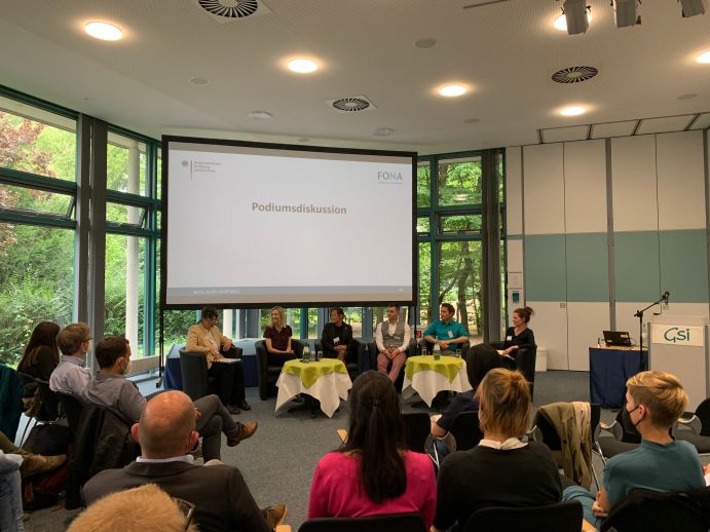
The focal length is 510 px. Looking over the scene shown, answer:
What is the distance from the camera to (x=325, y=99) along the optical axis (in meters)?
6.39

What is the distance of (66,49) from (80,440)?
3.75m

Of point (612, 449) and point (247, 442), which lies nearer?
point (612, 449)

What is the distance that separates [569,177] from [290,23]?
19.8 ft

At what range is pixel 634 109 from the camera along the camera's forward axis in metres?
6.93

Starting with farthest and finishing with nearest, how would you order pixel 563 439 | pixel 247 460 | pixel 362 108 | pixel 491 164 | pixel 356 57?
1. pixel 491 164
2. pixel 362 108
3. pixel 356 57
4. pixel 247 460
5. pixel 563 439

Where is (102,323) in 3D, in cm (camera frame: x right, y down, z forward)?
(-347, 78, 701)

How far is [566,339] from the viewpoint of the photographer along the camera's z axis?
28.4ft

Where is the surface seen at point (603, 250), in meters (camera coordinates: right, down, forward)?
(4.16, -0.27, 8.54)

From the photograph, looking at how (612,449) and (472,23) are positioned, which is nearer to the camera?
(612,449)

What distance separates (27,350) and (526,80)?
5.63 m

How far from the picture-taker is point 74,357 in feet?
11.8

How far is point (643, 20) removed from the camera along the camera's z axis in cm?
443

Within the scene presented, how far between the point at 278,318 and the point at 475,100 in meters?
3.81

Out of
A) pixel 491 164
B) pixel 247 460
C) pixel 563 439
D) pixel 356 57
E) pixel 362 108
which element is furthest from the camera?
pixel 491 164

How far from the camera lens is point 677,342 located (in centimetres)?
526

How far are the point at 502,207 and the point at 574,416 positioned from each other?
22.3 ft

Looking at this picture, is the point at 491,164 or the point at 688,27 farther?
the point at 491,164

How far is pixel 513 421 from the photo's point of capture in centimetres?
195

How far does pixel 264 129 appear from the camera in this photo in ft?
25.2

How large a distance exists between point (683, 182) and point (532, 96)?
140 inches

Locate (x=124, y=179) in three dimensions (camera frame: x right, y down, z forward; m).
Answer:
(-3.43, -1.30, 7.62)

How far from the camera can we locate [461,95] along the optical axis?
629 cm
